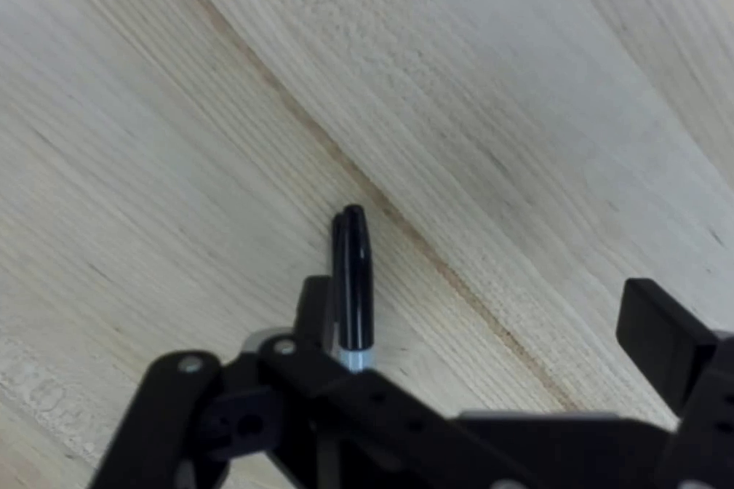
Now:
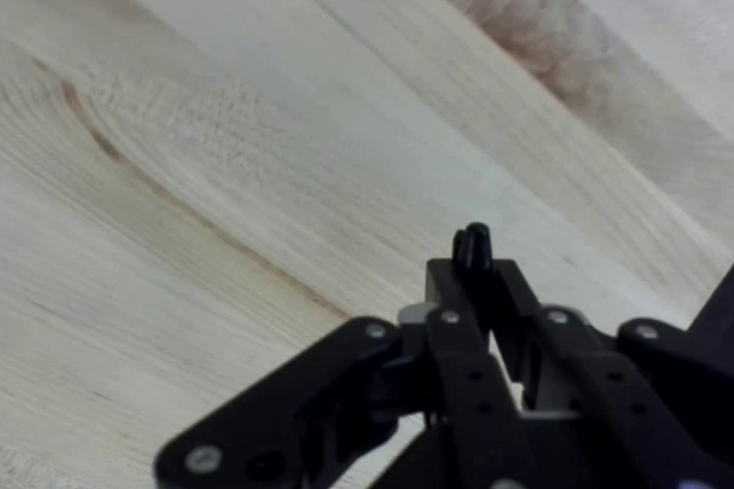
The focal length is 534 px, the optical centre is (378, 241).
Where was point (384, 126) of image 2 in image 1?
[522, 5]
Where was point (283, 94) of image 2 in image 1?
out of view
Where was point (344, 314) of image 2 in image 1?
[418, 238]
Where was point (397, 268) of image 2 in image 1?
[498, 195]
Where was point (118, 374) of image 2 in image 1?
[123, 249]
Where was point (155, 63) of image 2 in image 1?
out of view
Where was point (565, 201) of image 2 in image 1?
[729, 156]
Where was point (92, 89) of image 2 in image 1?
out of view
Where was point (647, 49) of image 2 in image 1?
out of view
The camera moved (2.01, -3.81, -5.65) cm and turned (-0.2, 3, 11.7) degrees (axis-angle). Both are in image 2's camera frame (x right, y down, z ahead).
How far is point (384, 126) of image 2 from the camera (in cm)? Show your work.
Match in image 1: (522, 5)
Lens distortion: small
With the camera's turn undone = (522, 5) rotated by (0.2, -3, -11.7) degrees = (442, -16)
Shift in y = -16 − 126 = -142 px
Pixels from centre = -16 − 241 = -257 px
Depth = (focal length × move down − pixels from centre × move ahead) ÷ shift = (534 × (-3.81) − (-257) × (-5.65)) ÷ (-142) = (-2034.54 − 1452.05) ÷ (-142) = -3486.59 ÷ (-142) = 24.6 cm
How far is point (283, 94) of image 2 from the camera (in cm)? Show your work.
Match in image 1: out of view, so can't triangulate
Estimated depth ≈ 23.4 cm
